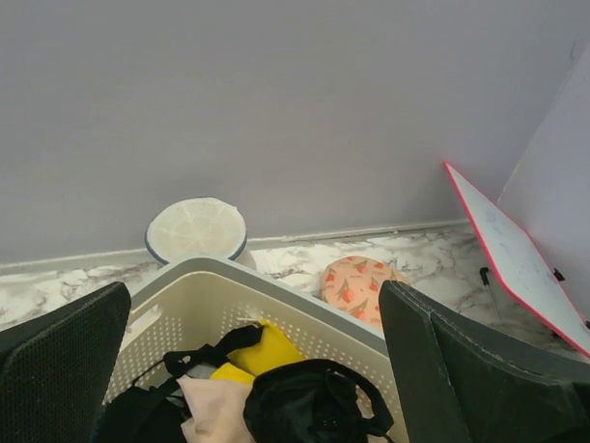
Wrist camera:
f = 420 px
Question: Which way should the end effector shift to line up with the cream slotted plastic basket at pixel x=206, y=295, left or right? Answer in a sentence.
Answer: Aligning the TCP with the cream slotted plastic basket at pixel x=206, y=295 requires a shift to the left.

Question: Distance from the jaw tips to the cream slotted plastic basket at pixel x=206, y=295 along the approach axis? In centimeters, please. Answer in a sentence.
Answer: The forward offset of the cream slotted plastic basket at pixel x=206, y=295 from the gripper's fingertips along the gripper's pointing direction is 21.4cm.

